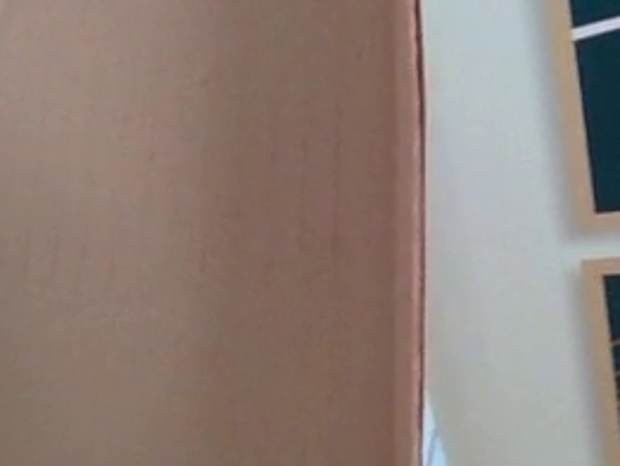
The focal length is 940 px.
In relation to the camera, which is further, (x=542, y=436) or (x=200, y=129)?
(x=542, y=436)

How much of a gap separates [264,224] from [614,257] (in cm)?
44.0

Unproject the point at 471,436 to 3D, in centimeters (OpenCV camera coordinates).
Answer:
(11.0, 13.8, 63.3)

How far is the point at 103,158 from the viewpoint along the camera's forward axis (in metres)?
0.144

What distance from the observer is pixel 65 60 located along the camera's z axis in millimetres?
150

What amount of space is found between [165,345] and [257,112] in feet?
0.117

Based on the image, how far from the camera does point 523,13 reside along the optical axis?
0.465m

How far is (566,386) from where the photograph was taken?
1.943ft

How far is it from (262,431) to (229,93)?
4.9cm

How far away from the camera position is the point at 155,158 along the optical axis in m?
0.141

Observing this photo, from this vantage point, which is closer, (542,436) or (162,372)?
(162,372)

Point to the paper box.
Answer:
[77, 243]

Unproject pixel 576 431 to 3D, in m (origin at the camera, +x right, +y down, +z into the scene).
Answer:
(0.177, 0.132, 0.611)

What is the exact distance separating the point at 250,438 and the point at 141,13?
6.8 cm

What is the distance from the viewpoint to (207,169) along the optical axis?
13.7 centimetres

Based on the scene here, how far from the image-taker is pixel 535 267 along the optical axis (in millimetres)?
548

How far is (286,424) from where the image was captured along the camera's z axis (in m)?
0.123
